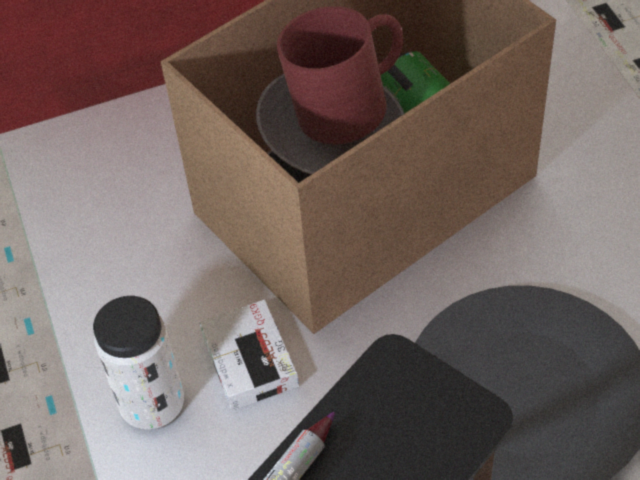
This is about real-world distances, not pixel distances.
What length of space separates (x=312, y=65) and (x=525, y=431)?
15.52 inches

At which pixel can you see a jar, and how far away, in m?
[138,362], 1.051 m

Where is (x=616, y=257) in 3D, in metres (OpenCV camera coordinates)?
(0.294, 0.017, 1.234)

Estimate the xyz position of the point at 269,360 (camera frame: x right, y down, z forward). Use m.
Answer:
(-0.047, 0.112, 1.153)

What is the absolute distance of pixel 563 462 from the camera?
1093mm

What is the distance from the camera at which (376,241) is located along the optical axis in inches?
45.91

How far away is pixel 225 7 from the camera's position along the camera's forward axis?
1.73 meters

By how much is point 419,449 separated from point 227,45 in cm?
47.0

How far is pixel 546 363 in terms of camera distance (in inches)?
45.70

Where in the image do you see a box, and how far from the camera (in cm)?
[249, 354], 115.8 cm

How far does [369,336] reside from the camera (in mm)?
1194

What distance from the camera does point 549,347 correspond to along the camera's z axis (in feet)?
3.84

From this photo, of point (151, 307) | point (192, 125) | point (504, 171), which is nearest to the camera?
point (151, 307)

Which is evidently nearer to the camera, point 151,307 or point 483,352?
point 151,307

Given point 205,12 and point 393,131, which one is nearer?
point 393,131

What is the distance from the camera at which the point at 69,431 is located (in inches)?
77.92

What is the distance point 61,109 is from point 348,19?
0.73 metres

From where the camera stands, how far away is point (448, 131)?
3.696 ft

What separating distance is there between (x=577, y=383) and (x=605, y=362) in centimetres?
3.3
